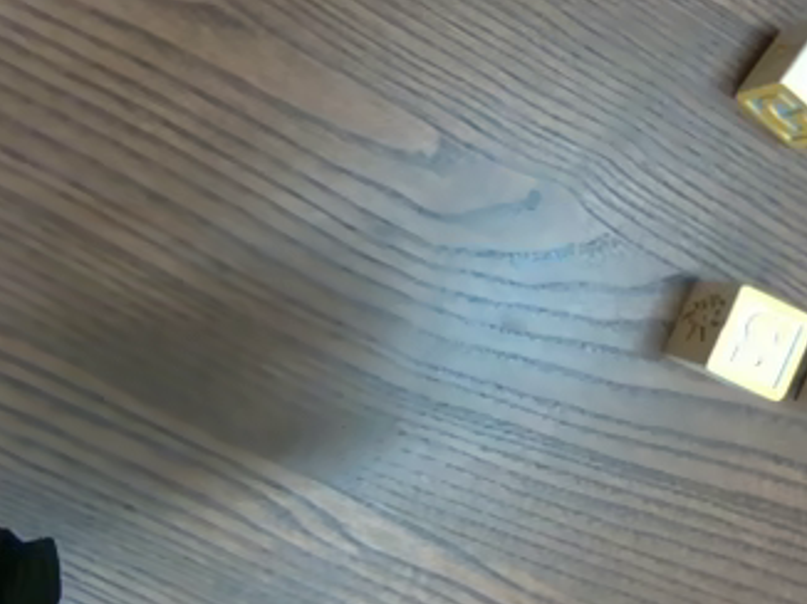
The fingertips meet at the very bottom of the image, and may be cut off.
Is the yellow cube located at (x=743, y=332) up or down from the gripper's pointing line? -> down
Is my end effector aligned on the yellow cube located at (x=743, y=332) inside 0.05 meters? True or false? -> false
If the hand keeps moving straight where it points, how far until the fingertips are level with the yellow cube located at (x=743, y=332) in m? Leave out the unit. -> 0.16
